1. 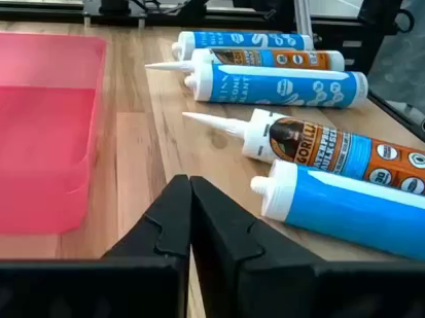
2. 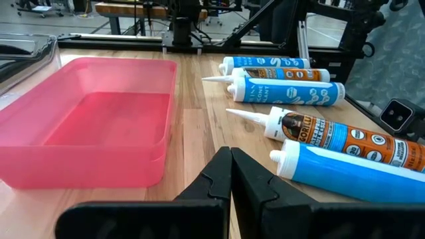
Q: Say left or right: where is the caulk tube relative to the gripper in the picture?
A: right
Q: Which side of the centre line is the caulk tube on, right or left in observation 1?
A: right
